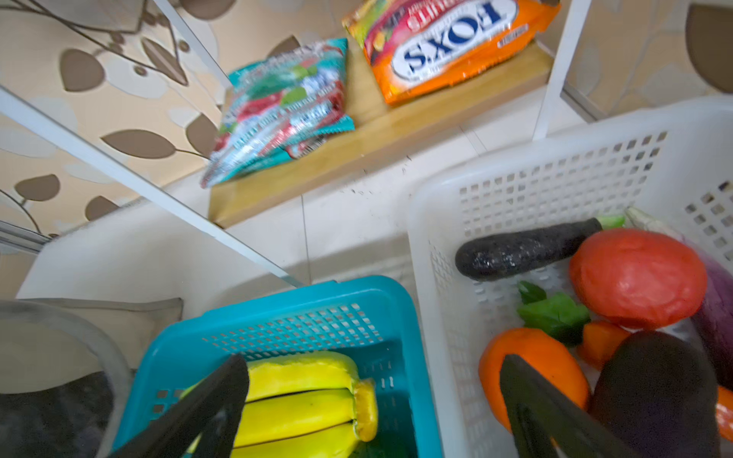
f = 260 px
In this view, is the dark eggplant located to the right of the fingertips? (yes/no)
yes
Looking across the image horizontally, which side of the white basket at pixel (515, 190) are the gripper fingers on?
left
